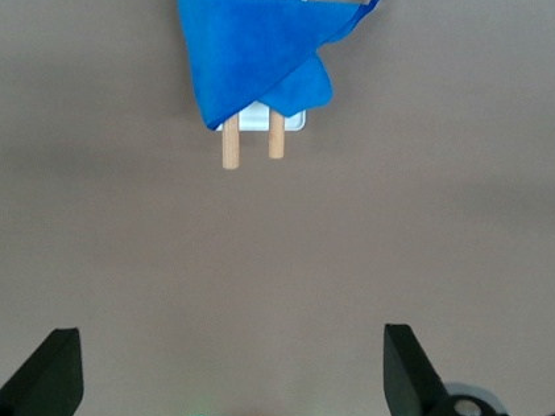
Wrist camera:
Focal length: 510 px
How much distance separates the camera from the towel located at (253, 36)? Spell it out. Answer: Forty-one centimetres.
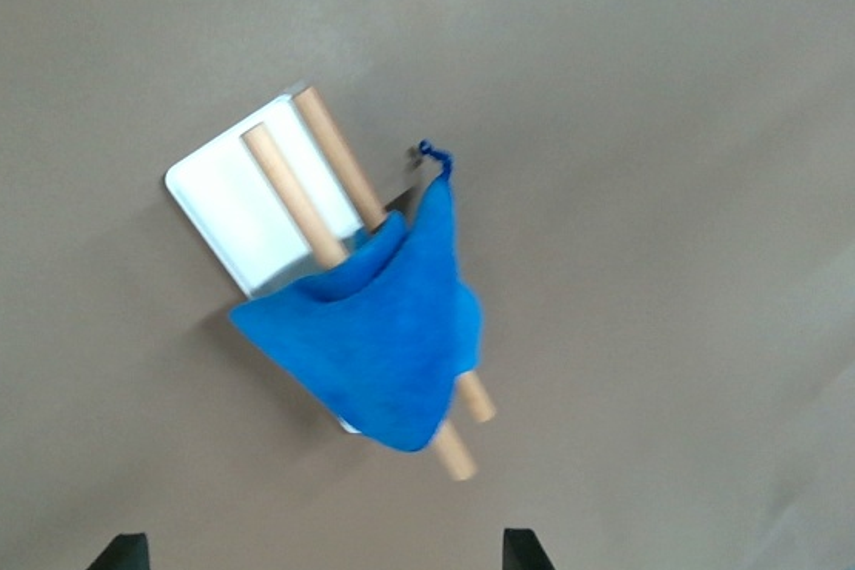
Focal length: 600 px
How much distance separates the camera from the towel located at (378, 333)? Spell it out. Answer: Thirty-one centimetres.
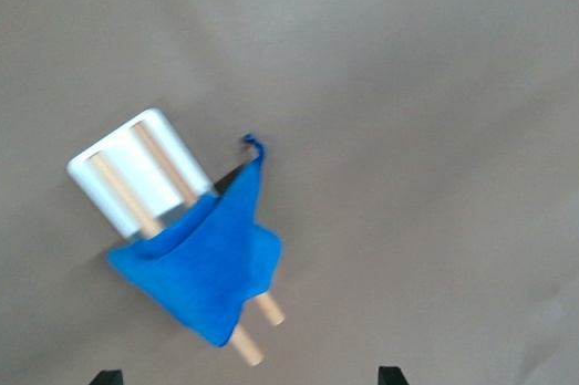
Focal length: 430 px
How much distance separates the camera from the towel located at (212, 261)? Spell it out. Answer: Thirty-seven centimetres.
